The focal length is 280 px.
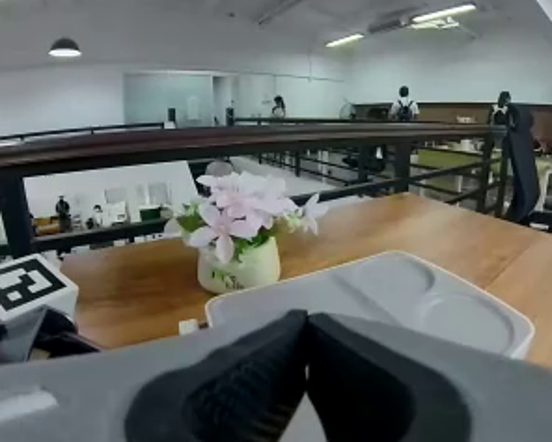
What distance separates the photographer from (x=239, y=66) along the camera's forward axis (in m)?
5.061

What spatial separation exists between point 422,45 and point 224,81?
161.41 inches

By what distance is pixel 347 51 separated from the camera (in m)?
5.518

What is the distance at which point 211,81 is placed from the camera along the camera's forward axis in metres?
5.100

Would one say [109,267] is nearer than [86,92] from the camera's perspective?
Yes

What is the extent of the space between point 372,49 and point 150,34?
4560mm

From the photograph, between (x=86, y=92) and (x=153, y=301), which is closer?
(x=153, y=301)

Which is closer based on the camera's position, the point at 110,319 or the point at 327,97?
the point at 110,319

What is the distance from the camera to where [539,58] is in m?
2.997

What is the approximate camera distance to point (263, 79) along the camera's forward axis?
5.252 metres

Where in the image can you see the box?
(431, 291)

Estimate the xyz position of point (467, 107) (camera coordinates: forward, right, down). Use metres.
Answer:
(4.209, 3.510, -2.003)

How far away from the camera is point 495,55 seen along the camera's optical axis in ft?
11.943

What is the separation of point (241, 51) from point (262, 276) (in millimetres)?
5740

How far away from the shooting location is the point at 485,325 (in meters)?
0.251

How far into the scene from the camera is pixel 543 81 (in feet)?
10.071

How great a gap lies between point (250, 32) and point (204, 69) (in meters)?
1.251

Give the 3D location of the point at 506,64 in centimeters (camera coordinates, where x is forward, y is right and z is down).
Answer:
(352.3, 405.2, -263.6)
